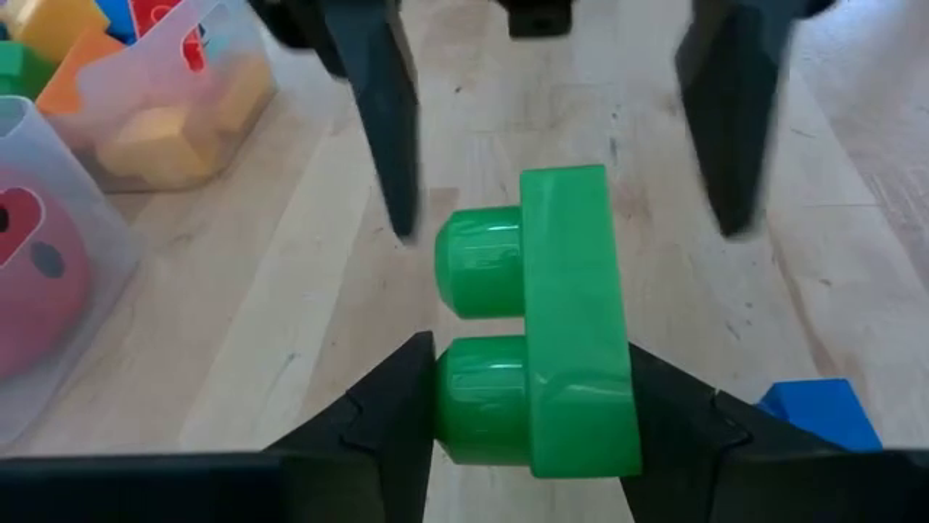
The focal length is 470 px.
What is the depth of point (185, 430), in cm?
18.7
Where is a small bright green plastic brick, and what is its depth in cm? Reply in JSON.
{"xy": [537, 401], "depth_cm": 8.4}
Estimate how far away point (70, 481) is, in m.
0.035
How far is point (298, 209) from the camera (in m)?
0.254
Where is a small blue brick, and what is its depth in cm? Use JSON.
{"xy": [815, 404], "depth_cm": 12.4}
